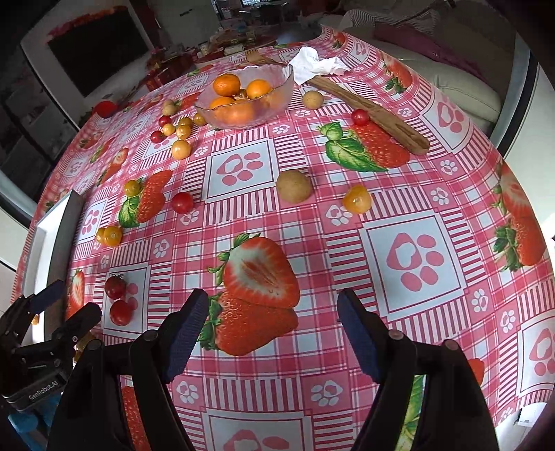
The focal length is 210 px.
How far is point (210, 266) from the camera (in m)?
0.160
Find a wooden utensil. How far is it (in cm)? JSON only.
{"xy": [409, 138], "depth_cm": 16.3}
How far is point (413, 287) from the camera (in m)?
0.118
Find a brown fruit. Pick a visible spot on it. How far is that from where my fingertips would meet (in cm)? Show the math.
Where the fingertips would meet: at (273, 295), depth ≈ 12.9 cm
Brown fruit: at (293, 185), depth ≈ 15.1 cm
Ahead = object depth - fingertip depth = 15.1 - 12.9 = 2.2 cm
Right of the fingertips ≈ 1.5 cm
Down from the fingertips ≈ -7.4 cm
Total distance = √(ahead² + right² + down²) = √(2.2² + 1.5² + (-7.4)²) = 7.9 cm
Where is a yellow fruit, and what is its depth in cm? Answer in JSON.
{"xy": [168, 129], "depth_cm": 26.8}
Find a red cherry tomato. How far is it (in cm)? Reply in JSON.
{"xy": [120, 311], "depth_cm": 14.2}
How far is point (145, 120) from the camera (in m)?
0.353
